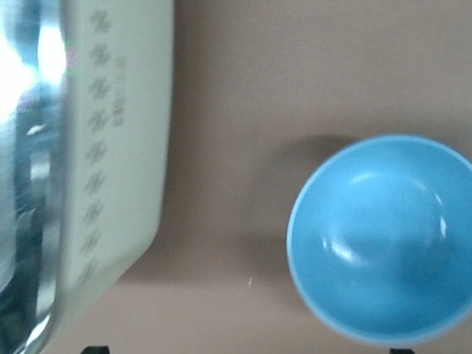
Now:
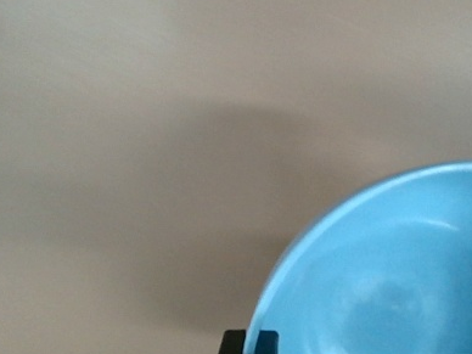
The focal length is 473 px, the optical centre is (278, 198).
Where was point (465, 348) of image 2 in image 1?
out of view
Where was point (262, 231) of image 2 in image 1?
out of view
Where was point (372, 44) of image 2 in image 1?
out of view
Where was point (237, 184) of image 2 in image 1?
out of view
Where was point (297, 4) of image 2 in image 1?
out of view
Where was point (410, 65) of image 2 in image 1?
out of view
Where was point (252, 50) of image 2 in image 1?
out of view
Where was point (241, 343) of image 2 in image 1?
on the gripper
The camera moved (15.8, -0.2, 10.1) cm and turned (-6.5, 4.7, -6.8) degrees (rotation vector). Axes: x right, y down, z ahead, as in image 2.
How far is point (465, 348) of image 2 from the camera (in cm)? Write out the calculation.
In image 1: out of view, so can't triangulate
Depth ~ 19.8 cm
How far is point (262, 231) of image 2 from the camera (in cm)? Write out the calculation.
In image 1: out of view, so can't triangulate
Depth ~ 26.4 cm
